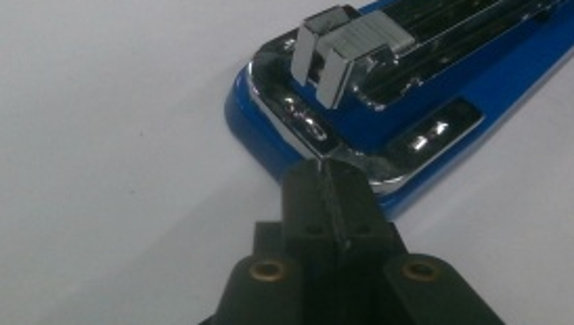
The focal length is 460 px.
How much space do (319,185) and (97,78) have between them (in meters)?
0.08

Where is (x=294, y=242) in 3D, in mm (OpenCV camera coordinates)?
(1, 13, 73)

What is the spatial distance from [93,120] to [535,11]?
135 mm

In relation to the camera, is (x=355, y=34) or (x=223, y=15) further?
(x=223, y=15)

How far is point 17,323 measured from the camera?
0.305ft

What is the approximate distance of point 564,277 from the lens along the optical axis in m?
0.12

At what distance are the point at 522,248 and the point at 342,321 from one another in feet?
0.23

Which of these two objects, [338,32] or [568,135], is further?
[568,135]

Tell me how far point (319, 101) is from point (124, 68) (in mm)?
62

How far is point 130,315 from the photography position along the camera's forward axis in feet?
0.32

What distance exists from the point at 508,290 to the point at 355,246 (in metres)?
0.06

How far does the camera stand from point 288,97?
0.11m

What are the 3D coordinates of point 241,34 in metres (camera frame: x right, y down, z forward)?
(-0.015, -0.042, 0.149)

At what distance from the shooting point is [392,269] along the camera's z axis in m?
0.07

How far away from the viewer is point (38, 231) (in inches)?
4.11

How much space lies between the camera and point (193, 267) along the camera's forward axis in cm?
10.5

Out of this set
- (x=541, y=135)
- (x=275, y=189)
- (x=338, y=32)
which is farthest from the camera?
(x=541, y=135)

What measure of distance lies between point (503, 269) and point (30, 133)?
0.419 feet

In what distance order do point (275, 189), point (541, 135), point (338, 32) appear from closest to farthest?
point (338, 32) → point (275, 189) → point (541, 135)

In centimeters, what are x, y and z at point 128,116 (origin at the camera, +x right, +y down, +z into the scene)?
(-4.4, -1.3, 12.5)

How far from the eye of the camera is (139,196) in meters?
0.11

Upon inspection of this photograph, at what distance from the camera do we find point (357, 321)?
0.242 feet
